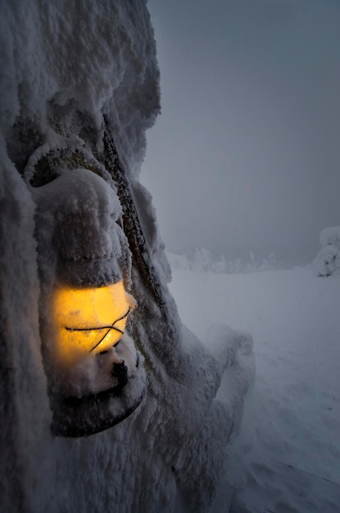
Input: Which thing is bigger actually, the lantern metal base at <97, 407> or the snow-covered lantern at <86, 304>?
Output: the snow-covered lantern
